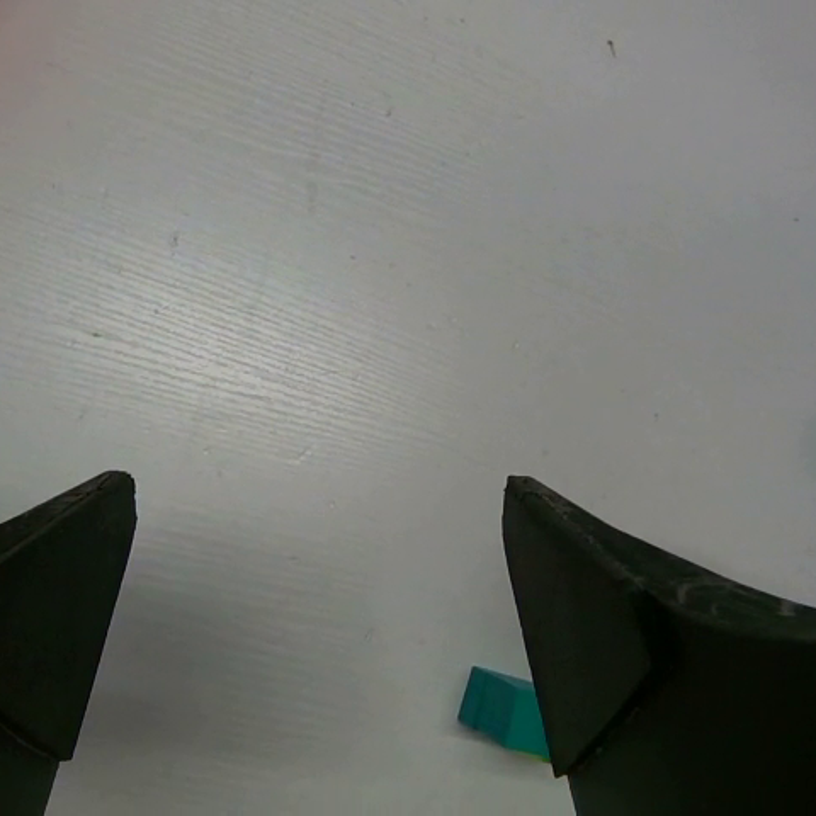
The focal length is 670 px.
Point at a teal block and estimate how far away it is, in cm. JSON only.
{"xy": [497, 701], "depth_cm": 28.8}
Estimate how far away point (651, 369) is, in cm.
35.0
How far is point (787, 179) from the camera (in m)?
0.39
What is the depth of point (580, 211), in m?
0.34
